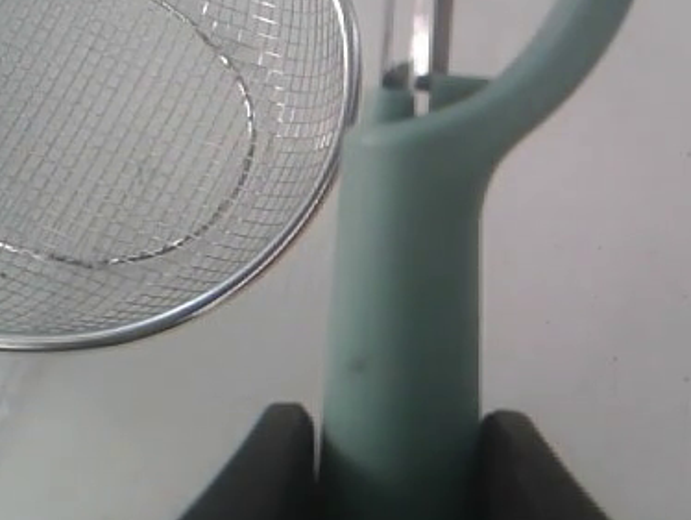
Q1. please estimate depth for the surface at (568, 269)
a) 21.9 cm
b) 34.9 cm
c) 8.6 cm
d) 13.7 cm
A1. b) 34.9 cm

Q2. please estimate depth for the peeler at (418, 241)
a) 7.5 cm
b) 10.7 cm
A2. b) 10.7 cm

Q3. please estimate depth for the surface at (65, 50)
a) 39.9 cm
b) 28.3 cm
A3. a) 39.9 cm

Q4. please estimate depth for the surface at (41, 345)
a) 29.9 cm
b) 50.8 cm
A4. a) 29.9 cm

